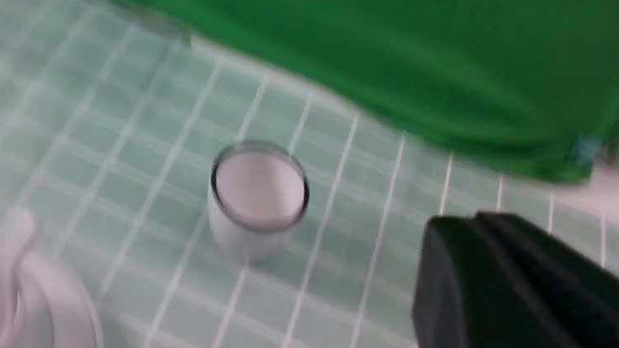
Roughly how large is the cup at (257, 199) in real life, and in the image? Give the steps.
Real size ≈ 9.7 cm
Edge pixels: (249, 261), (266, 142)
Size in pixels = √((266 - 249)² + (261 - 142)²) = 120 px
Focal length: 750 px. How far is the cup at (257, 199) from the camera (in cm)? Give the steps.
Distance from the camera = focal length · real size / size in pixels = 750 · 9.7 / 120 = 60.6 cm
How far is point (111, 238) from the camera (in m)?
0.612
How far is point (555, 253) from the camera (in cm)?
9.5
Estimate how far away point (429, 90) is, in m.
0.721
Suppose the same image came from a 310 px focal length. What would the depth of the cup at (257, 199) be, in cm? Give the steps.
Distance from the camera = focal length · real size / size in pixels = 310 · 9.7 / 120 = 25.1 cm
